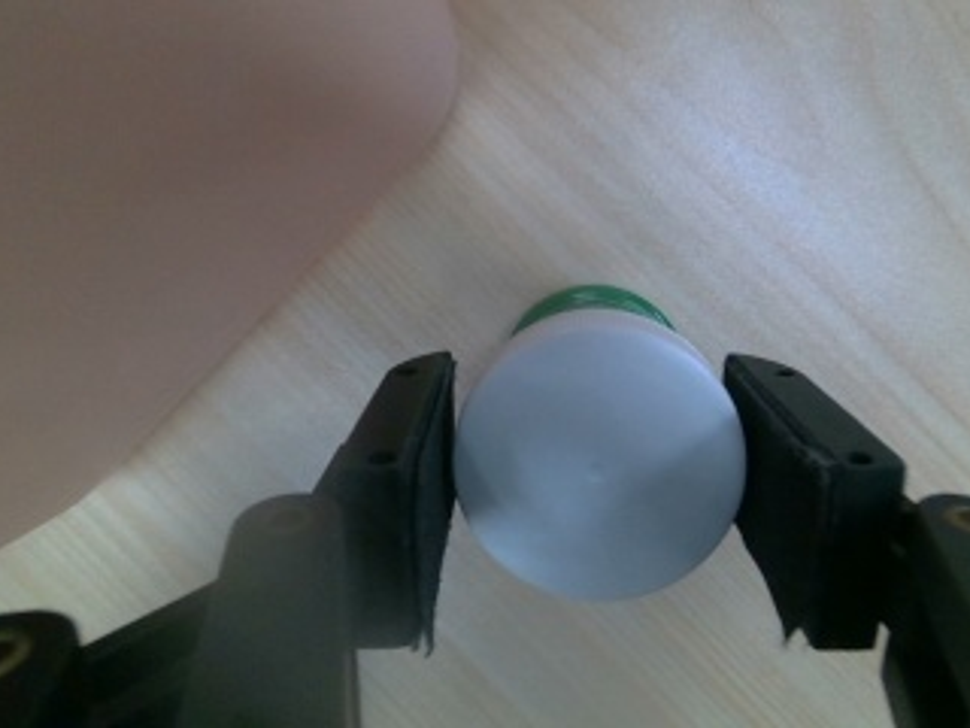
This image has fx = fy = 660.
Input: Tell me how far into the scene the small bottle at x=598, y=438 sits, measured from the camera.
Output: 3.3 inches
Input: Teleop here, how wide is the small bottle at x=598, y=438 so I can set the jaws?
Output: 1.5 inches
